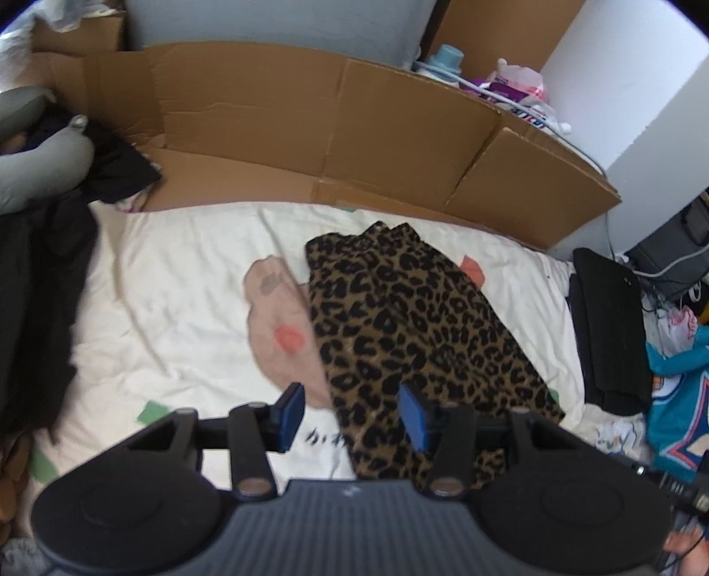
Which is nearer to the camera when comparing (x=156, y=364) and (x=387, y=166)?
(x=156, y=364)

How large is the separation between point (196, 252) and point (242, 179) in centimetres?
16.3

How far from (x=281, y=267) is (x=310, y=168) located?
20.6 cm

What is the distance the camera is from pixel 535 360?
0.42 meters

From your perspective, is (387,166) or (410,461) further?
(387,166)

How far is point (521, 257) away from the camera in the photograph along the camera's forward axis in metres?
0.49

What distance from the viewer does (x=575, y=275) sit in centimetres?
49.1

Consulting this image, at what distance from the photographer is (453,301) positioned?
409 mm

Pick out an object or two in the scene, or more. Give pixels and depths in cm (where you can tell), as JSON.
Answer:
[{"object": "leopard-print garment", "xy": [412, 328], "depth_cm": 37.9}, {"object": "cardboard", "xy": [337, 133]}, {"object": "pink garment", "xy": [284, 328], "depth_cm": 36.9}]

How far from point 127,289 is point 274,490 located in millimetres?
382

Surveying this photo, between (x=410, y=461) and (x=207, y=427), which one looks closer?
(x=207, y=427)

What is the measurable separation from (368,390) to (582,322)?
0.39 m

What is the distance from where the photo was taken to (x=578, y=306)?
0.47 metres

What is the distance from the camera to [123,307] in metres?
0.33

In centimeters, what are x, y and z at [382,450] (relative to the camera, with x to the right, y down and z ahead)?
(3.5, 14.5, 31.9)

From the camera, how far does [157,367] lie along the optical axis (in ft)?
1.06

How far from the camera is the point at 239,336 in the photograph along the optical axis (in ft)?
1.16

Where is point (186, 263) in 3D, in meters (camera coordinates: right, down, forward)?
(-0.202, -0.059, 0.374)
